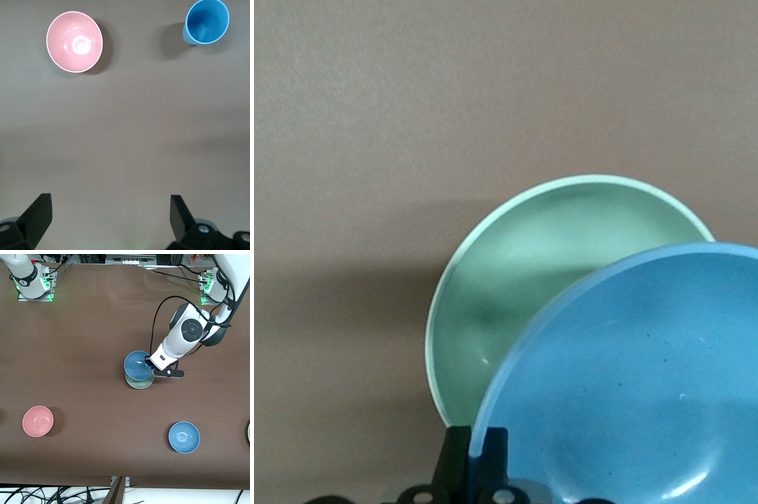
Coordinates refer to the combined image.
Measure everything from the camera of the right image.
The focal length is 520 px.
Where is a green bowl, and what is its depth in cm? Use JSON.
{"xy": [526, 287], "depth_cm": 24.7}
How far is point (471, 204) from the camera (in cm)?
25.2
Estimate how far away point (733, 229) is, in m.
0.287
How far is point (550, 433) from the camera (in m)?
0.174
